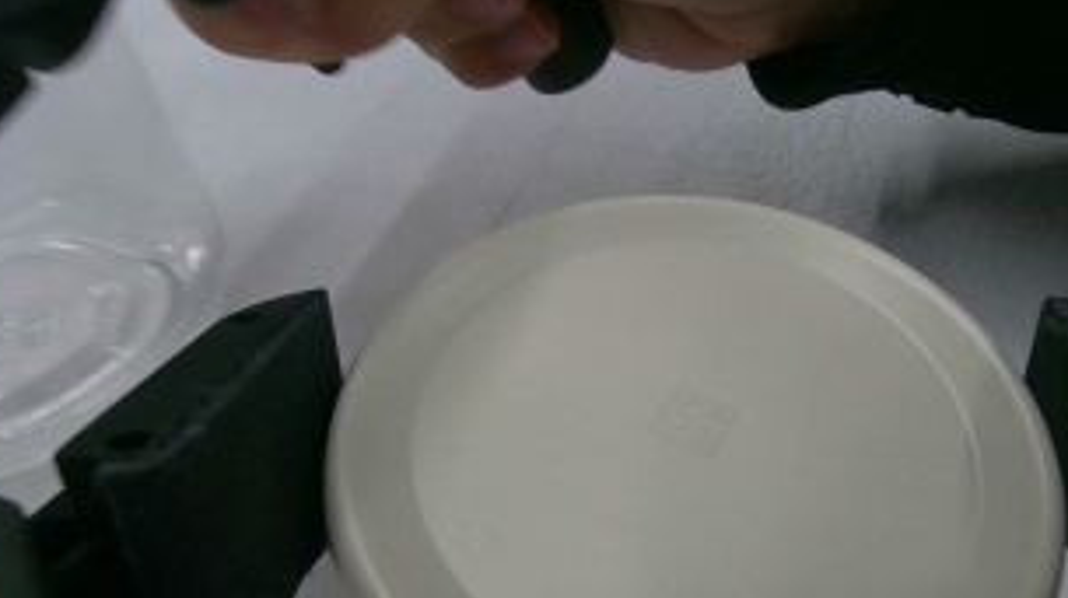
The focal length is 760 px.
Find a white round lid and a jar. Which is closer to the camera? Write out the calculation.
White round lid: at (688, 491), depth ≈ 7.3 cm
Jar: at (33, 312), depth ≈ 19.4 cm
Depths: 7.3 < 19.4
Closer: white round lid
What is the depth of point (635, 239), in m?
0.092
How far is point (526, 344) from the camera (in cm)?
8.2
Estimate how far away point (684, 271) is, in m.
0.089
